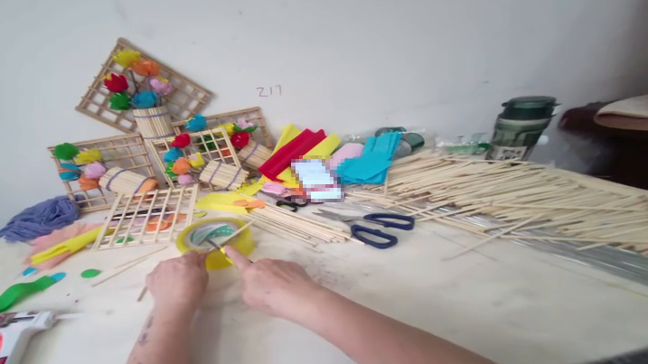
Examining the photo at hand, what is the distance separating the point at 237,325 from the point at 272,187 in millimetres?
389

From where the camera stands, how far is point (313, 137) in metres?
0.772

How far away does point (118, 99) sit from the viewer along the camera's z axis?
54.4 centimetres

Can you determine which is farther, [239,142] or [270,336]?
[239,142]

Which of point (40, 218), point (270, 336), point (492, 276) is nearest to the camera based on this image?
point (270, 336)

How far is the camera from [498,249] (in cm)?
45.9

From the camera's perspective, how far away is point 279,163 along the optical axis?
25.65 inches

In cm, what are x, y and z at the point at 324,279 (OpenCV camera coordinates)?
(-0.1, 17.8, 38.6)

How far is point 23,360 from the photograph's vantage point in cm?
23.5

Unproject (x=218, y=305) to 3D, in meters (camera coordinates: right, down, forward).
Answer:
(-0.135, 0.213, 0.331)

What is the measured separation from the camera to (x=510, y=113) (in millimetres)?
697

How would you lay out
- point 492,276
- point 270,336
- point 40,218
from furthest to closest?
1. point 40,218
2. point 492,276
3. point 270,336

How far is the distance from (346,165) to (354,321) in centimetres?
50.3

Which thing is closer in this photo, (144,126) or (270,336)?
(270,336)

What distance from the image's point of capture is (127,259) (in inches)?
16.16

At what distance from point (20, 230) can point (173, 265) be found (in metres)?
0.500

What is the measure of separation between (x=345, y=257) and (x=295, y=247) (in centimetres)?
8.0

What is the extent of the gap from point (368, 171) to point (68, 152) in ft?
2.259

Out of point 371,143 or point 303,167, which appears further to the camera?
point 371,143

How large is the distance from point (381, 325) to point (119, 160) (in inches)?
27.62

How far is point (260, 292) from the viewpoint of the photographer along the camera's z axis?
0.268 metres

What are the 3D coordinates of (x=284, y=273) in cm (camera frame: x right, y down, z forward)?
(-4.2, 13.0, 29.2)

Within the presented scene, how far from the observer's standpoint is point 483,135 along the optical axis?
835 millimetres
